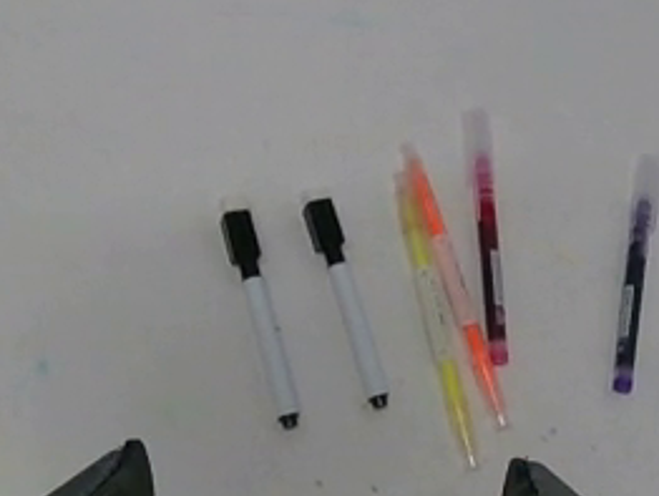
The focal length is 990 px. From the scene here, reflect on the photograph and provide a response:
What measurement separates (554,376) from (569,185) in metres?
0.112

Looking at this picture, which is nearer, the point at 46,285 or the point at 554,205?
the point at 46,285

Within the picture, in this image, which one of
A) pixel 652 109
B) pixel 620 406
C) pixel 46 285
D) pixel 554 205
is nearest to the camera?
pixel 46 285

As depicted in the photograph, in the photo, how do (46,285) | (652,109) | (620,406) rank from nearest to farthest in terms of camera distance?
(46,285) → (620,406) → (652,109)

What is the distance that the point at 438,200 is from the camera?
0.513m

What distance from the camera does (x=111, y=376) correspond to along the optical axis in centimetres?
42.9

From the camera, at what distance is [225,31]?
0.519 meters

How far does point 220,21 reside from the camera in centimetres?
52.1

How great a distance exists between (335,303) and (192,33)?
0.157 meters

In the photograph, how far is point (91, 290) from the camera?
44.3 centimetres

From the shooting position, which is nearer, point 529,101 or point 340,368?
point 340,368

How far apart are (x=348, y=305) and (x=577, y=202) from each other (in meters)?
0.151

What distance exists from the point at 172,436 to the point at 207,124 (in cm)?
15.7

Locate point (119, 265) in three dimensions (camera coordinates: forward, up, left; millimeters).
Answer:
(451, -9, 95)

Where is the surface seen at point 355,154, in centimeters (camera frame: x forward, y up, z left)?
(51.0, 4.6, -1.4)

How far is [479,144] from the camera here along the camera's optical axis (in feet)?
1.750

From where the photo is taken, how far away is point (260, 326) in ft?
1.492

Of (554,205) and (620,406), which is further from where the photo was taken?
(554,205)

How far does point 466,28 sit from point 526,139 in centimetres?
7.3

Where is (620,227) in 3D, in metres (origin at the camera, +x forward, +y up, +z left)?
(0.537, 0.011, -0.159)

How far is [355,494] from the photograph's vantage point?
436mm

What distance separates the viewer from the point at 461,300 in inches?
19.11

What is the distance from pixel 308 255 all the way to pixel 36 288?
12.6cm
